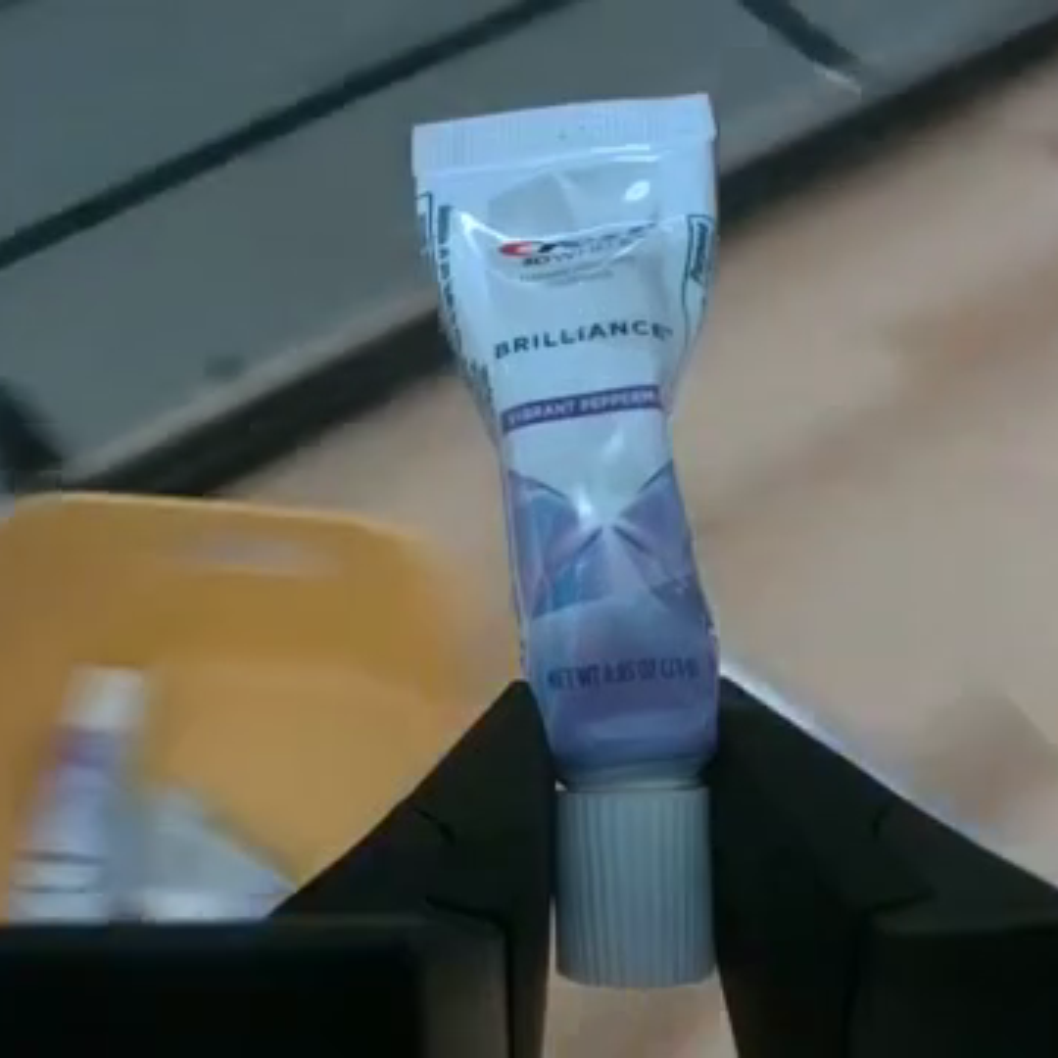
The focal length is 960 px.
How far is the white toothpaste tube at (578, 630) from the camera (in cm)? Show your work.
Physical size: about 8.7 cm
Opposite edges: (561, 108), (590, 983)
Size in pixels = sqrt((590 - 561)^2 + (983 - 108)^2) = 875 px
Distance from the camera = focal length * physical size / size in pixels = 960 * 8.7 / 875 = 9.5 cm
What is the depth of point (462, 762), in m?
0.082
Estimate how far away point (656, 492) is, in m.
0.091
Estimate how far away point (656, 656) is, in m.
0.086
